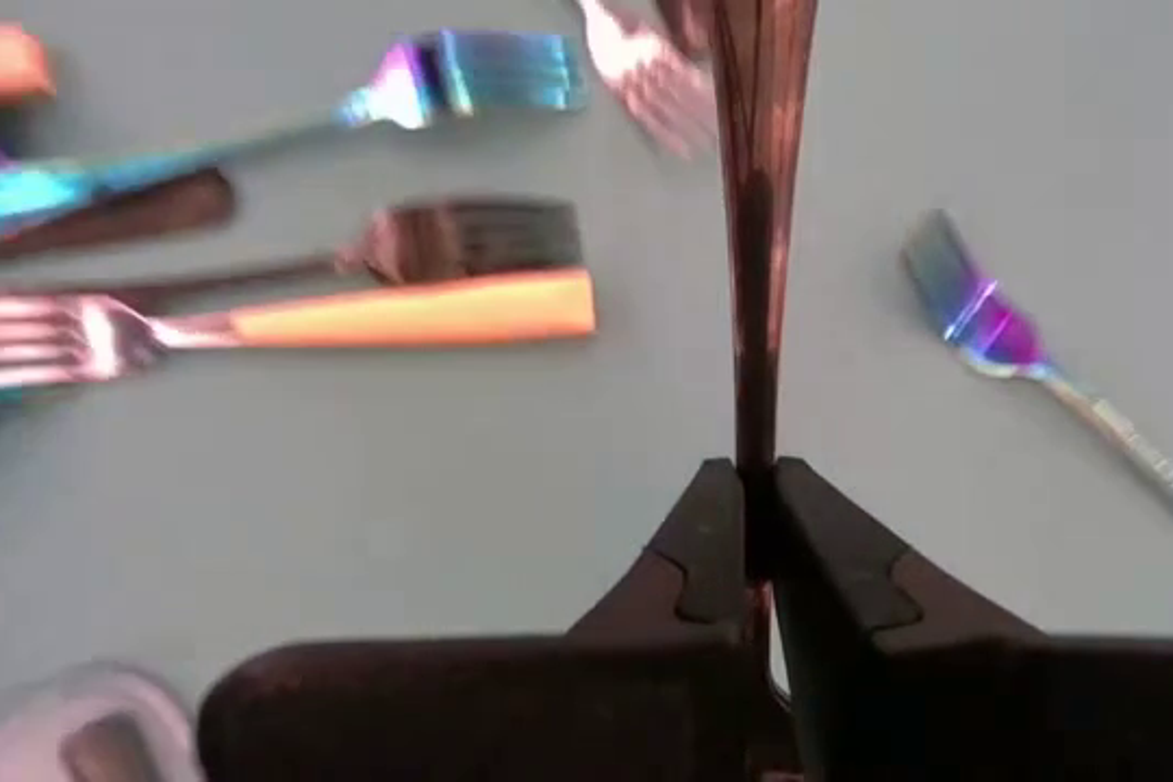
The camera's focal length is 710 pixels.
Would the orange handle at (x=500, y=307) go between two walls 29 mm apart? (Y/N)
Y

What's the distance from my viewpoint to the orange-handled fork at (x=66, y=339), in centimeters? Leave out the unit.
21.9

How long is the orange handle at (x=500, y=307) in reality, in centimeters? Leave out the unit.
11.2

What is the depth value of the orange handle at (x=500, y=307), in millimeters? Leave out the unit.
225

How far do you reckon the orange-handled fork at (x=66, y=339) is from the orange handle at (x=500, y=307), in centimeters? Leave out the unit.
13.6

